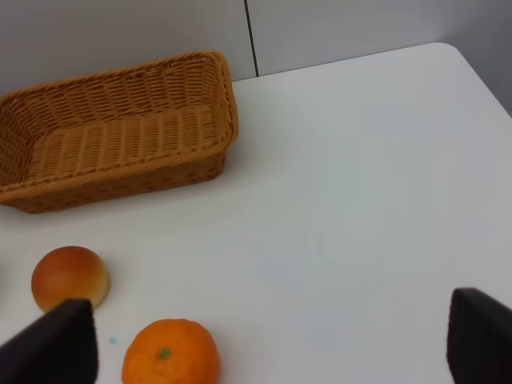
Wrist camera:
1. how far is the round orange seen at (x=170, y=354) in front of gripper along the direction its pointing
Give it in inches. Roughly is fine. Digits only.
7
2. How much up or down, in end-effector terms, separates the jaws' aim from the round orange seen at (x=170, y=354)? Give it in inches. Roughly is fine.
6 down
